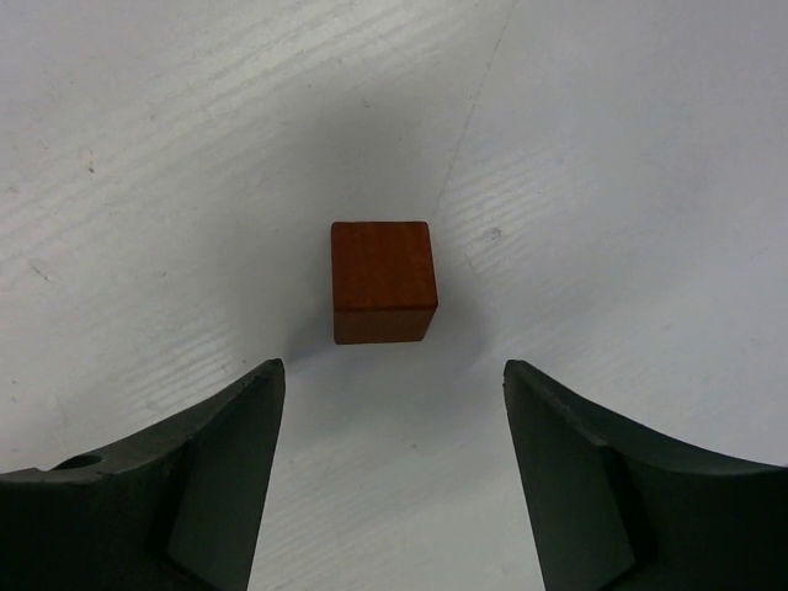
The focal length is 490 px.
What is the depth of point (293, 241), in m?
0.139
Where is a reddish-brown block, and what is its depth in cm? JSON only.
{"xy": [382, 259], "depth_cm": 12.8}
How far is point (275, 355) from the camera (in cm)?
15.1
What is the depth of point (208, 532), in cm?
8.9
